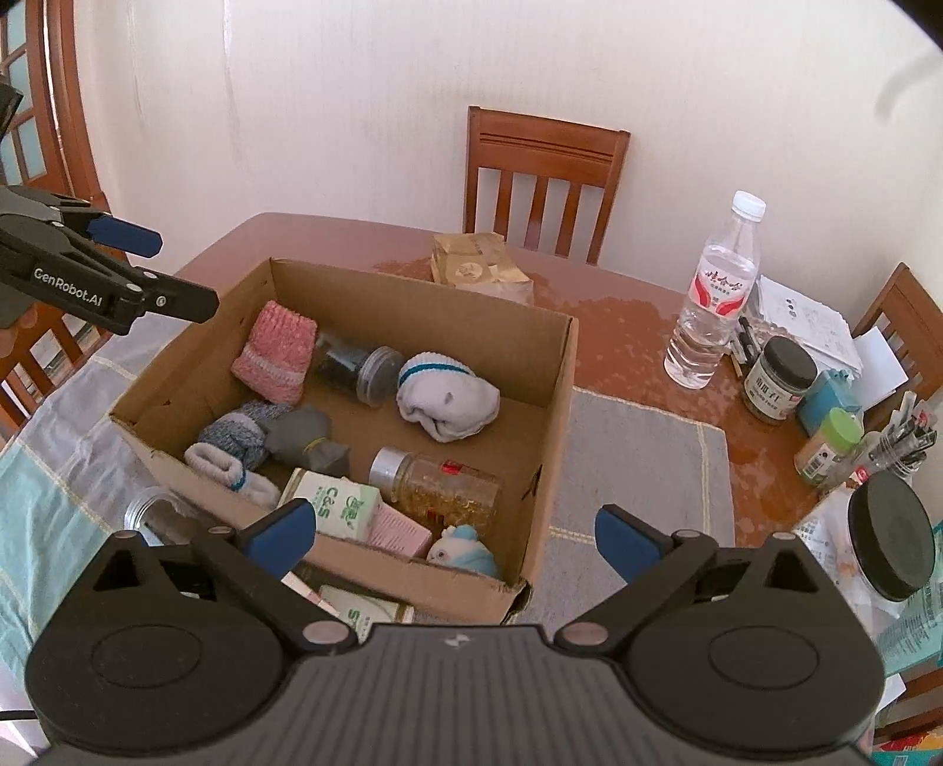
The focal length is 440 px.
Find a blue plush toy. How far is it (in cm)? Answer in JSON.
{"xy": [462, 551], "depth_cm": 25.8}
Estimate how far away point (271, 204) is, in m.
1.257
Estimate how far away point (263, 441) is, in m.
0.312
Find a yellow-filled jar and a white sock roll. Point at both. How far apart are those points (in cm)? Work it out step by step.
Yellow-filled jar: at (442, 477), depth: about 29.8 cm
White sock roll: at (444, 397), depth: about 34.3 cm
Offset across the image: about 5.6 cm
Depth offset = 34.3 - 29.8 = 4.5 cm
Total distance = sqrt(offset across the image^2 + depth offset^2) = sqrt(5.6^2 + 4.5^2) = 7.2 cm
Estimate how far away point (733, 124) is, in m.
0.722
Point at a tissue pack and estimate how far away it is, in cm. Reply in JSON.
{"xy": [336, 500], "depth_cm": 27.1}
